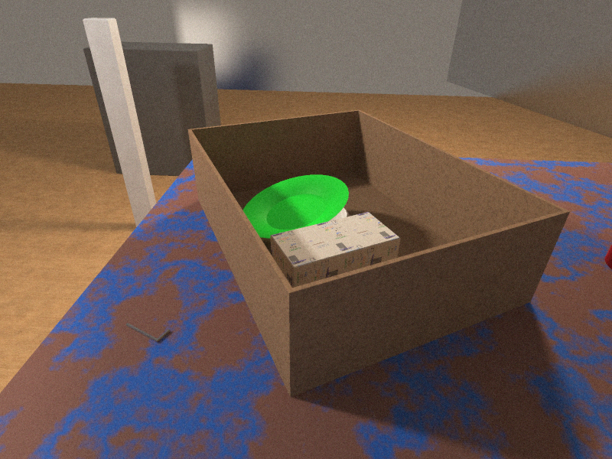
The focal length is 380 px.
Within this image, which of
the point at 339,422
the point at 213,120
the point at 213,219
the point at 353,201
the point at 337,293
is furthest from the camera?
the point at 213,120

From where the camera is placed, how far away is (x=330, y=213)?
0.485m

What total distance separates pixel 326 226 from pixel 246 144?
0.265 metres

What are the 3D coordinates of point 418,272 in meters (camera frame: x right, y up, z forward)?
(0.095, -0.037, 0.325)

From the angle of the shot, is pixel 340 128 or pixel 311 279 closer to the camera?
pixel 311 279

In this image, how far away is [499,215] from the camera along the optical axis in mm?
453

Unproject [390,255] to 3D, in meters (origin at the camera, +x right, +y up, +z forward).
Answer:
(0.093, -0.029, 0.423)

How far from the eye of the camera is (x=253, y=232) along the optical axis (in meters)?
0.338

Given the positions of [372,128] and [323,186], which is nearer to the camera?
[323,186]

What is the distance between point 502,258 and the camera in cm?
37.0

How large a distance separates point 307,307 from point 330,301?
0.019m

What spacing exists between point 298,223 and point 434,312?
206mm

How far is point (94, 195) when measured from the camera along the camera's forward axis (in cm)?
231.3

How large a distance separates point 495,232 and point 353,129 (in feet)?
1.331

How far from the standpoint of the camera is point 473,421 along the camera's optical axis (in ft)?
1.050

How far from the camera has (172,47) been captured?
7.339 ft

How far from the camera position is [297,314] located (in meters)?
0.288

